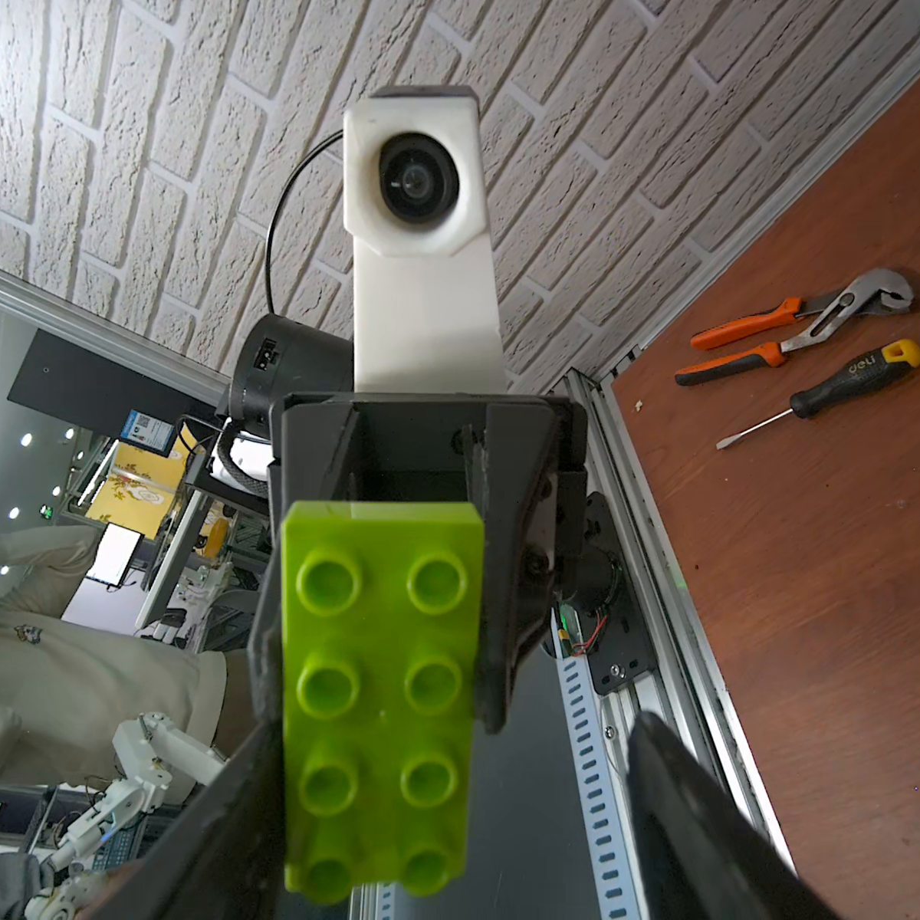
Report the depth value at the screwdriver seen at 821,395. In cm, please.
41.2 cm
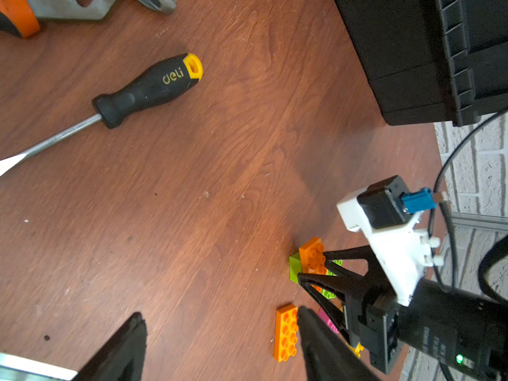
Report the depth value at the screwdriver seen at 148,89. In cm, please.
15.8 cm
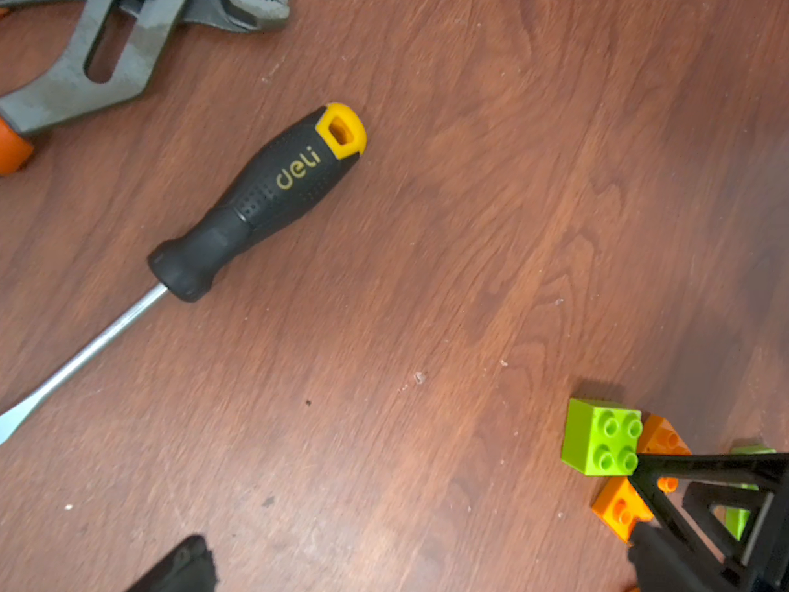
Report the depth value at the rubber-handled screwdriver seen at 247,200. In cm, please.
15.5 cm
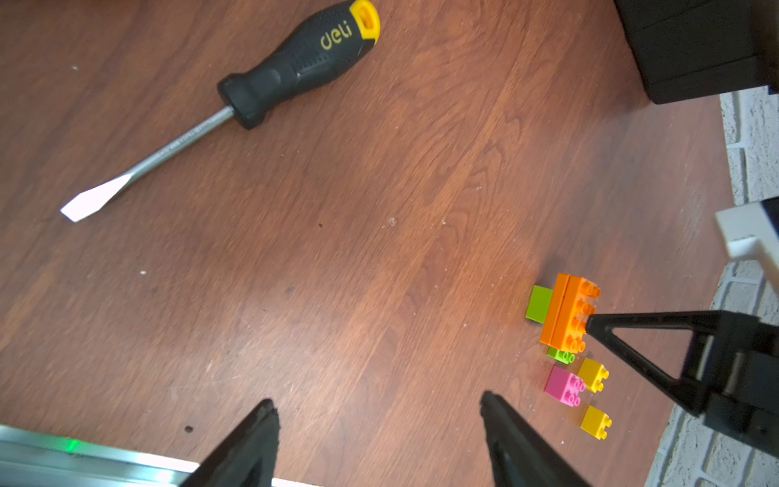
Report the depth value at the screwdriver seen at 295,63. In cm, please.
12.9 cm
